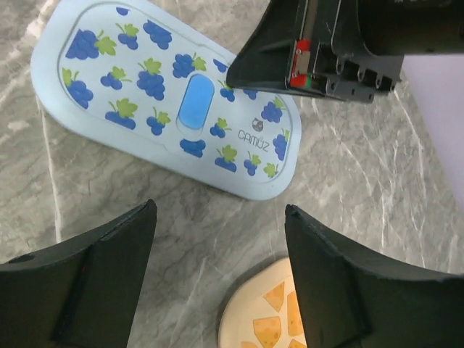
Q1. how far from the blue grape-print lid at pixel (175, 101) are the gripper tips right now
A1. 0.08 meters

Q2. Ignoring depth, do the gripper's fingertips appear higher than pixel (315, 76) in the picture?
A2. no

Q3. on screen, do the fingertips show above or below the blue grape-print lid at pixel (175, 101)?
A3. below

